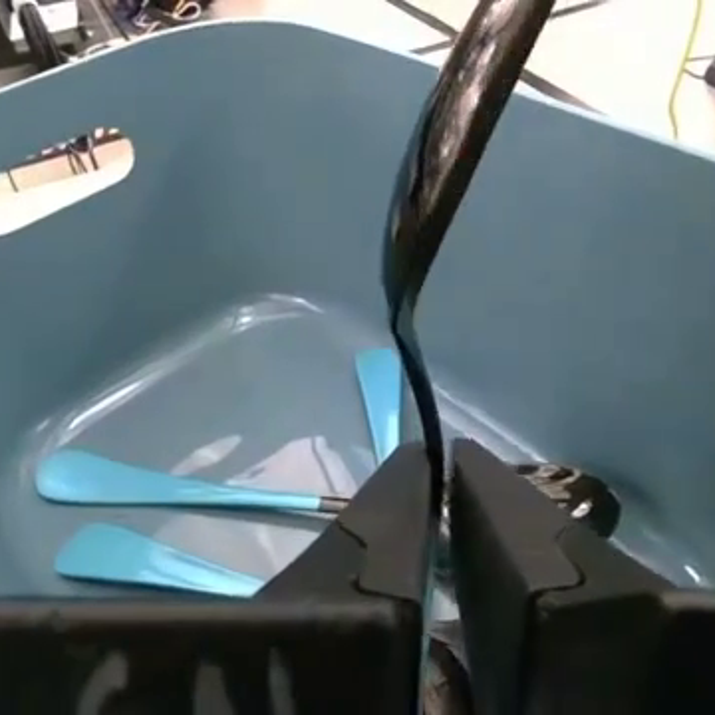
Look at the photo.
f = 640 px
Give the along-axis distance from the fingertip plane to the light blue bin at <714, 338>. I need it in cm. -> 5.6
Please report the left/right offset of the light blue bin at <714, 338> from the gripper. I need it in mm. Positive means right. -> +76
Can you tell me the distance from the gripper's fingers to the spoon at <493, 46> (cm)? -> 6.5
